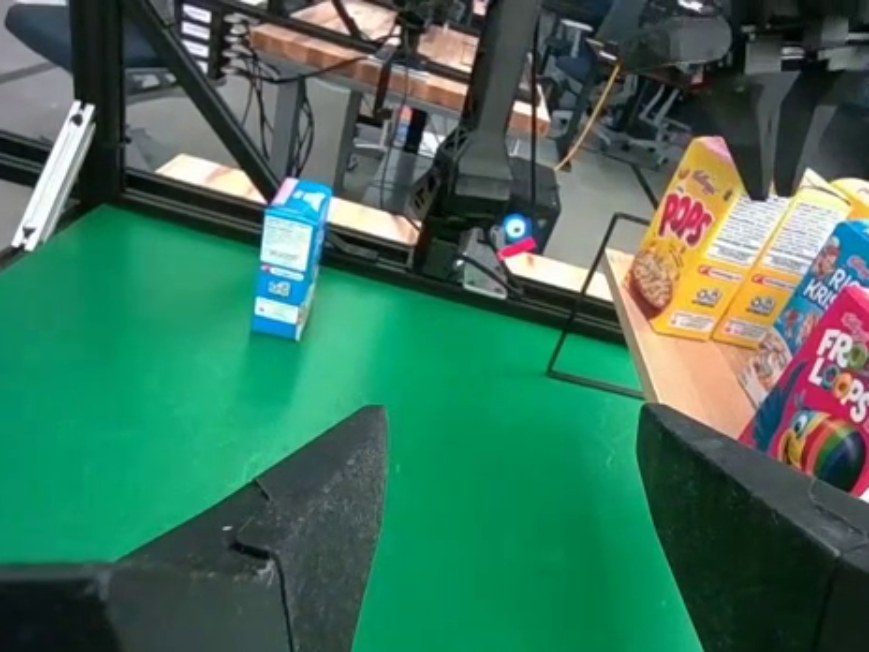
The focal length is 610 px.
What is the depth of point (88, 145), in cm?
59.5
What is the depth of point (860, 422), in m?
0.227
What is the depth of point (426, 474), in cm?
46.3
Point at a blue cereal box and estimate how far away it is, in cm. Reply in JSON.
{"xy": [296, 214], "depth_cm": 48.1}
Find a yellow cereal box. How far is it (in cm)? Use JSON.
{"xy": [821, 207], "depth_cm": 39.2}
